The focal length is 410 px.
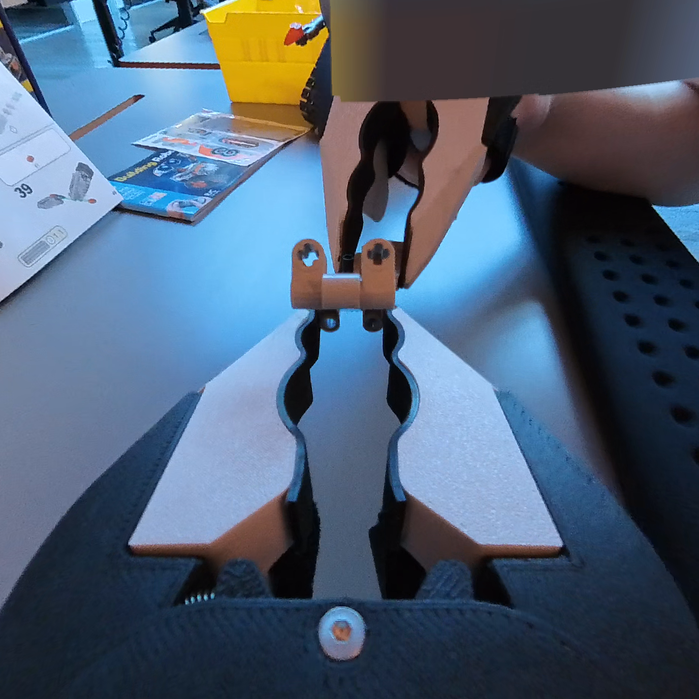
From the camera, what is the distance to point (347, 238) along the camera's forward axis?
0.176m

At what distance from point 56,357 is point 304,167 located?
298 millimetres

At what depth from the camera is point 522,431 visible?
0.274ft

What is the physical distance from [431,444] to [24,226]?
346mm

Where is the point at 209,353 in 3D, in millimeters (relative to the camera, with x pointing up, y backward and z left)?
(-2, -247, 84)

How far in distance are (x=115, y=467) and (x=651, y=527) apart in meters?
0.193

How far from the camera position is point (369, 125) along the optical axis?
0.180 metres

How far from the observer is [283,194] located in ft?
1.280

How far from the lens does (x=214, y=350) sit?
0.817ft

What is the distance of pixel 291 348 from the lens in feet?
0.364

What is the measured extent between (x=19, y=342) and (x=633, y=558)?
12.48 inches

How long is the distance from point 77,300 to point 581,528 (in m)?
0.319

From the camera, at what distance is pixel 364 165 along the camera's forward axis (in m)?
0.177

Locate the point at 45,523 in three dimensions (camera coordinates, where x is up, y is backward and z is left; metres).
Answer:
(-0.075, -0.179, 0.131)

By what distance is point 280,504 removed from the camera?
0.070m

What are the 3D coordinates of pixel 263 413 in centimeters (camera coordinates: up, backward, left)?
(-1.4, -8.9, 1.9)

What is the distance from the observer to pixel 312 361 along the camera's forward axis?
12.8 cm
